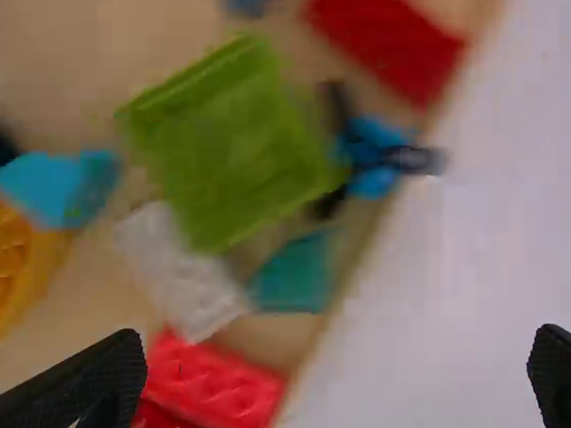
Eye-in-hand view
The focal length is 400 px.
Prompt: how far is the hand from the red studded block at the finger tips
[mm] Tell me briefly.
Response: Close to 119mm.

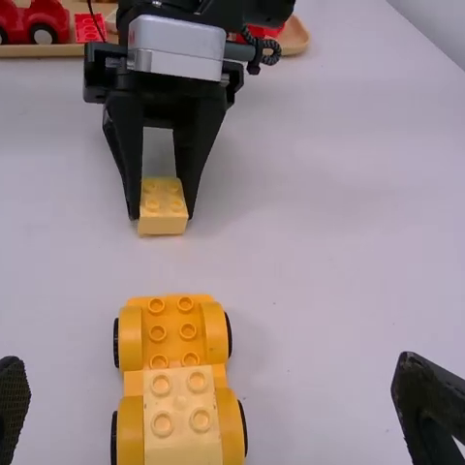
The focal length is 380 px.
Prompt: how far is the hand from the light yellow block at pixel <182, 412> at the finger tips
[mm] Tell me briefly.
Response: Close to 79mm.

